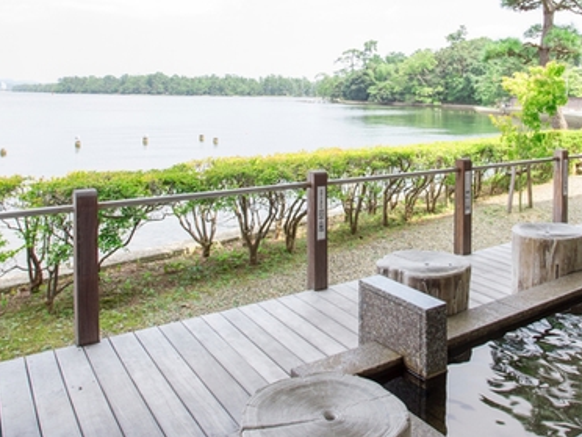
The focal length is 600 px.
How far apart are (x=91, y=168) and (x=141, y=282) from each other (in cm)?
143

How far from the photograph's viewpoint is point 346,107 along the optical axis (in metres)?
30.2

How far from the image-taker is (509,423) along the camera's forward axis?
88.2 inches

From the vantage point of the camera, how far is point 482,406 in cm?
237

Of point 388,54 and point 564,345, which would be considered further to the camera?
point 388,54

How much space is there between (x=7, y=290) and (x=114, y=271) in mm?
962

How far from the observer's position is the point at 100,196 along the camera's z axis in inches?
222

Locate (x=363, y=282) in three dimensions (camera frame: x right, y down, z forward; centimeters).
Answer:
(34, 29, 272)

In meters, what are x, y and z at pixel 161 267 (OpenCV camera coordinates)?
(-1.28, 0.49, 6.31)

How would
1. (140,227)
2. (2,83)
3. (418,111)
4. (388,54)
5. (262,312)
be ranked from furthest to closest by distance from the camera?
1. (388,54)
2. (418,111)
3. (2,83)
4. (140,227)
5. (262,312)

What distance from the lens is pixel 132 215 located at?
558 cm

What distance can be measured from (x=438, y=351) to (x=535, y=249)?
1.45 m

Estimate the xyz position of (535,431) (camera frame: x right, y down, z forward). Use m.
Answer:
(0.92, 0.80, 2.16)

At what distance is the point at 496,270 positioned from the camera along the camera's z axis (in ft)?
15.1

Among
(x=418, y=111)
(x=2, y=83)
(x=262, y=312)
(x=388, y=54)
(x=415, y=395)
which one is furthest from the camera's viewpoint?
(x=388, y=54)

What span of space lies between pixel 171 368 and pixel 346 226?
483 cm

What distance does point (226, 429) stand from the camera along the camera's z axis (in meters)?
2.40

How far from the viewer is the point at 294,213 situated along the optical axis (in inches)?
263

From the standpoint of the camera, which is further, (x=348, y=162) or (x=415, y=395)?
(x=348, y=162)

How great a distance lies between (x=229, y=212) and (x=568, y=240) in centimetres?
361

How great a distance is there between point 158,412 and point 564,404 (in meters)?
1.65

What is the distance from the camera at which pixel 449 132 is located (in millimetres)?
13655
